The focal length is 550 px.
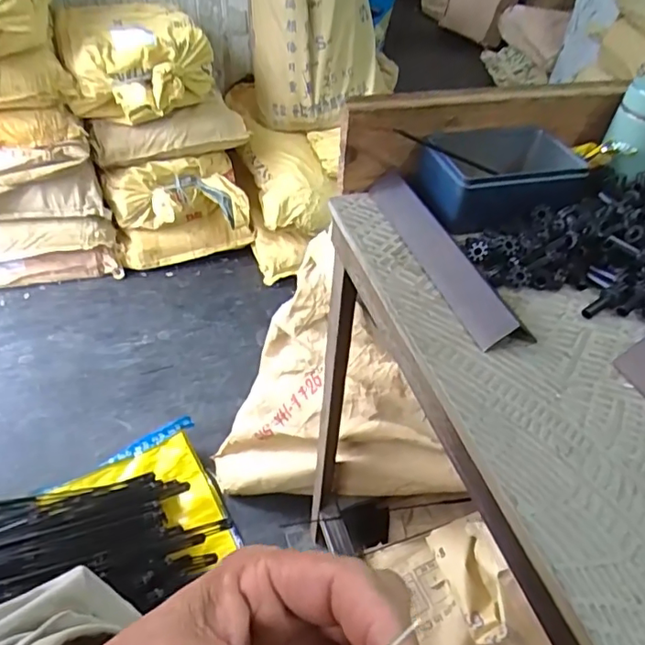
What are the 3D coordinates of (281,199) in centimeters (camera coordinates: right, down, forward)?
(-12.1, -36.7, 163.3)

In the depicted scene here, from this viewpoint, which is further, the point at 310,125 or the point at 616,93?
the point at 310,125

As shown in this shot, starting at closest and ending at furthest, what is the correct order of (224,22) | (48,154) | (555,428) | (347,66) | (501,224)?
(555,428), (501,224), (48,154), (347,66), (224,22)

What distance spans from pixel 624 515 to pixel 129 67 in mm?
1540

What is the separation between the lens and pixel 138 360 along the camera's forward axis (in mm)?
1513

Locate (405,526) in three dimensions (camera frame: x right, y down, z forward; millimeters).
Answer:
(176, 432, 1163)

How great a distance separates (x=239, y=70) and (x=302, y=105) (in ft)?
1.466

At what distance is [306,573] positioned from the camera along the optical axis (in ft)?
0.551

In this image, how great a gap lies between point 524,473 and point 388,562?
738 mm

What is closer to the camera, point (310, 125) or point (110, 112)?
point (110, 112)

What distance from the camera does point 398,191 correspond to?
1.873 ft

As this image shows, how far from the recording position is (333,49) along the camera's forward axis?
5.403 feet

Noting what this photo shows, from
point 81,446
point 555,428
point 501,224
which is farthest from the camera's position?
point 81,446

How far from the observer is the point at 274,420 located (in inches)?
41.18

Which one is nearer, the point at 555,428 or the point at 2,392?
the point at 555,428

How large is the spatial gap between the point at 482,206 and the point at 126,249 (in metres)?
1.427

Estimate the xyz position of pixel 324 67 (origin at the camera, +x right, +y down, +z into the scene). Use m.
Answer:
(0.007, -0.780, 1.678)

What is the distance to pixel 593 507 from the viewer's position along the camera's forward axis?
34.2 cm

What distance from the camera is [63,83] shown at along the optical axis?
1.459 meters

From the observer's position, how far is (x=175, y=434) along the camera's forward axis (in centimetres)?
124.2

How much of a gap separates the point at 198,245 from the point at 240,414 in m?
0.790

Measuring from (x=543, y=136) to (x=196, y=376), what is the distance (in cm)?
110.8

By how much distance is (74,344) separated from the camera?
1557mm
